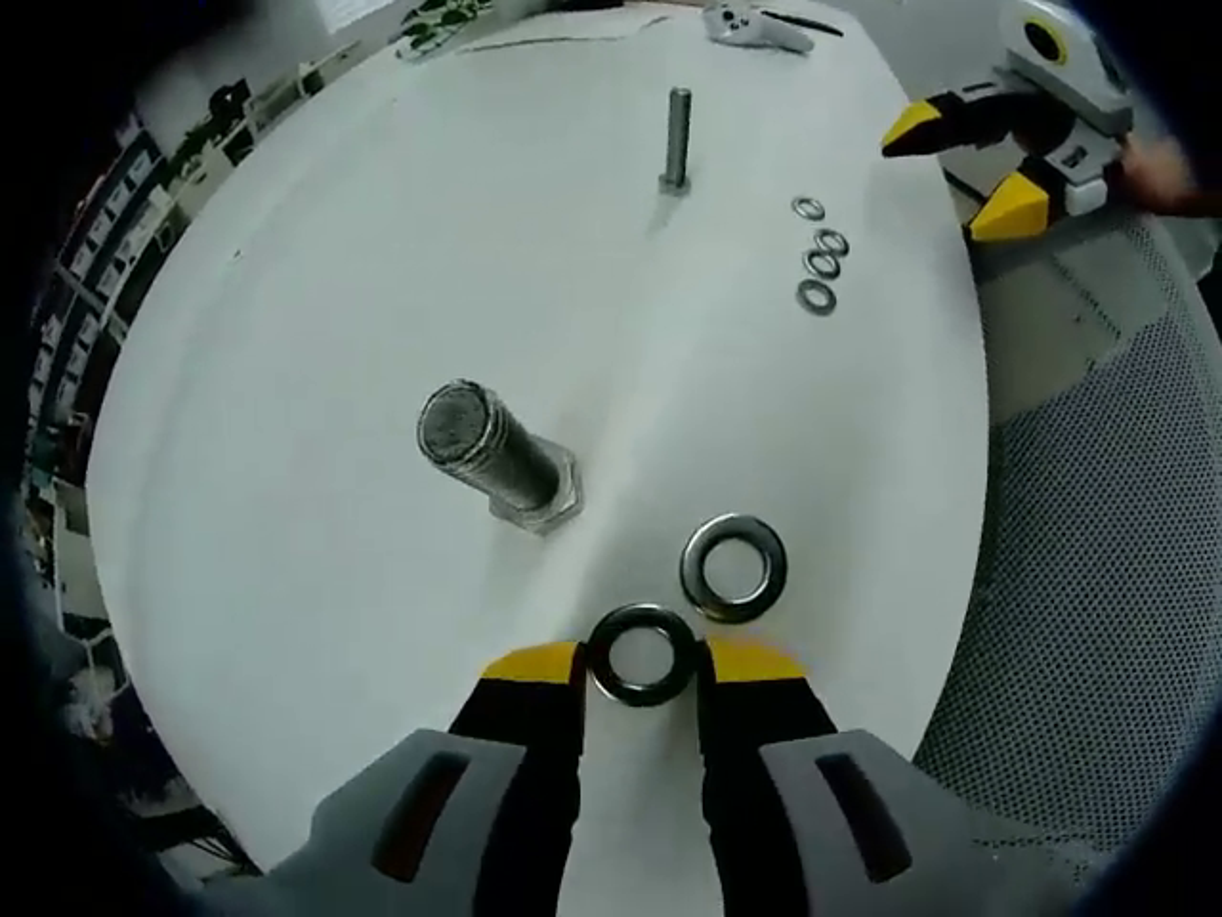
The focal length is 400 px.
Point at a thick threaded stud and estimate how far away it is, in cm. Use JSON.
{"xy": [487, 449], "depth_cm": 7.5}
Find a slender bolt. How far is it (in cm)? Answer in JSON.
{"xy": [676, 140], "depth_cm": 14.4}
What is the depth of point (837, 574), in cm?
12.8
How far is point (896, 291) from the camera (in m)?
0.159
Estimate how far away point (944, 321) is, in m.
0.155
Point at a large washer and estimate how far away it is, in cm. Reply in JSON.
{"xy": [642, 656], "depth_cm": 12.4}
